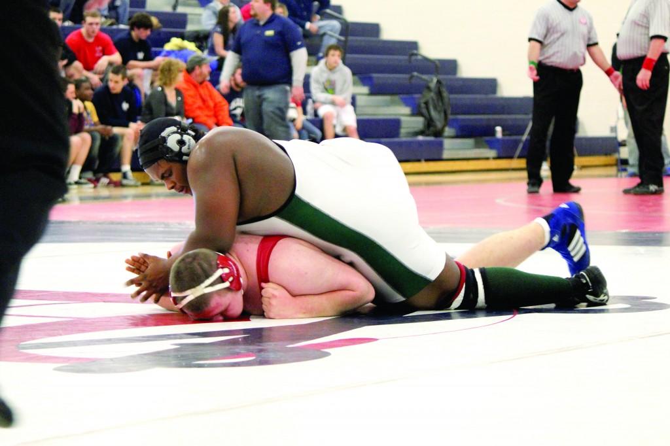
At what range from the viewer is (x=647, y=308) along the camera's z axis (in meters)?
4.73

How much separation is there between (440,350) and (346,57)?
19.9 meters

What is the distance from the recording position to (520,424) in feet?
8.77

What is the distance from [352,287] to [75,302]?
103 centimetres

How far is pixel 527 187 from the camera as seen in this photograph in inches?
542

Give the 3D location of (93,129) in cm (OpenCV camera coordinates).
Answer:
(-225, -87, 1610)

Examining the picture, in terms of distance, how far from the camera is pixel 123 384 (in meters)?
3.17

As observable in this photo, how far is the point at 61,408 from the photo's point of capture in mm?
2867

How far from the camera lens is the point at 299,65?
47.8 feet

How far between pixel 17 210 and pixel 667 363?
150cm

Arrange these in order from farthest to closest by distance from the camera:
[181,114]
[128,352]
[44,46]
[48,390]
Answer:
1. [181,114]
2. [128,352]
3. [48,390]
4. [44,46]

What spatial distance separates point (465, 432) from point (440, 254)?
2.14 m

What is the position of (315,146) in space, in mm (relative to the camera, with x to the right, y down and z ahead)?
(-53, -211, 4783)

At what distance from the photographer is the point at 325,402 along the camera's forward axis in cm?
292

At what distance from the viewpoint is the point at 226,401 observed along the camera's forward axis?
293 centimetres

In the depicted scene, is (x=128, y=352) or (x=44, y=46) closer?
(x=44, y=46)

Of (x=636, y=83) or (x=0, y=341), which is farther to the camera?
(x=636, y=83)

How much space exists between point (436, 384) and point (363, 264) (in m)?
1.50

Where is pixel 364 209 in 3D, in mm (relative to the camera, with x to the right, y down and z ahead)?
(76, -35, 4517)

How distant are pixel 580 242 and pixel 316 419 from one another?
275 cm

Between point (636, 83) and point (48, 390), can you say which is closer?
point (48, 390)

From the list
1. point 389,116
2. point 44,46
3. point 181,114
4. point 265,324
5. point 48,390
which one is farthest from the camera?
point 389,116

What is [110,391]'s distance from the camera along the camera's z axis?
3.08m
